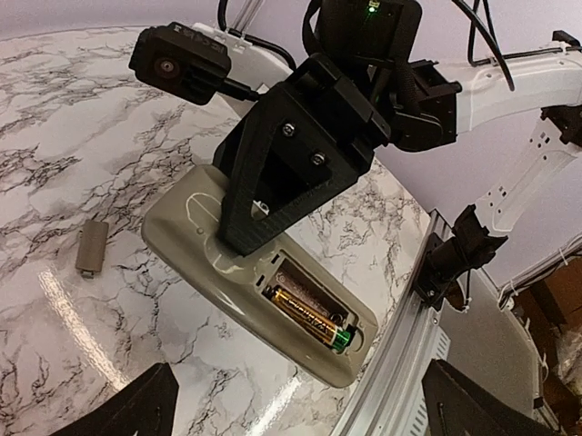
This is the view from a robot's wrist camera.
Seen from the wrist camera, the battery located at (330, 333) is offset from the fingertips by 1.5cm to the right.
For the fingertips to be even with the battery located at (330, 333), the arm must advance 4.2cm.
